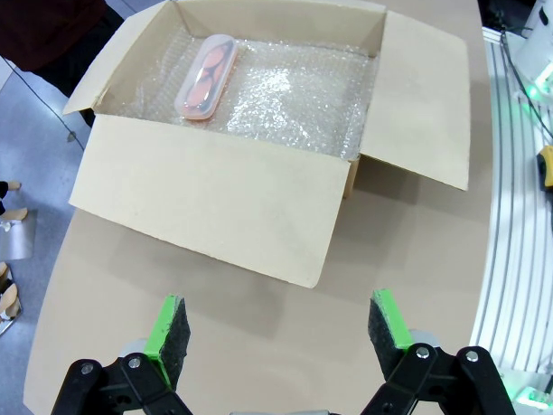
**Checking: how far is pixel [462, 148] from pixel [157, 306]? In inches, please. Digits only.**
16.1

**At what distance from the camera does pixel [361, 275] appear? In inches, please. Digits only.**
14.7

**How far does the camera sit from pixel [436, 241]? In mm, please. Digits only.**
372

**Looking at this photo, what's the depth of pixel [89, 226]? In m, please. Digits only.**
0.447

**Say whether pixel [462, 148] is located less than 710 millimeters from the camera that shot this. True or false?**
True.

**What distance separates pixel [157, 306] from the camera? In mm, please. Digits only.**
393

